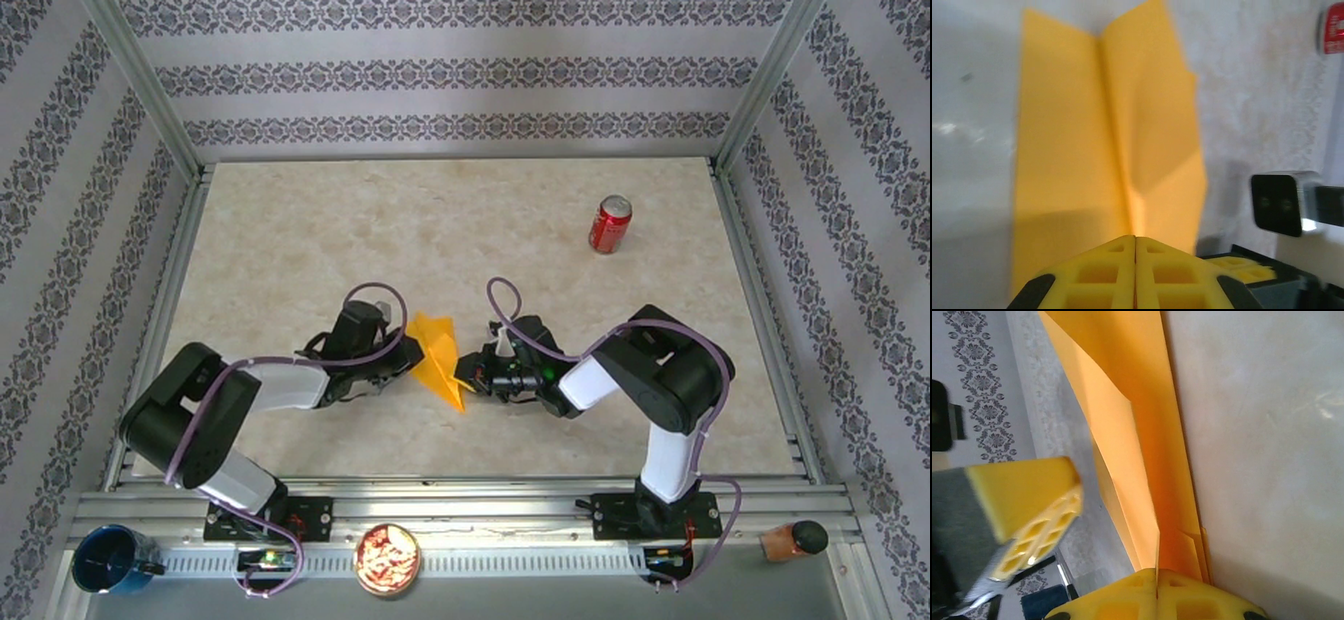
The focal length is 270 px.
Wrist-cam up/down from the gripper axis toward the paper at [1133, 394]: up
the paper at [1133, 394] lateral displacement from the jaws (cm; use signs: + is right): -0.7
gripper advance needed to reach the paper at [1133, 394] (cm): 2.1
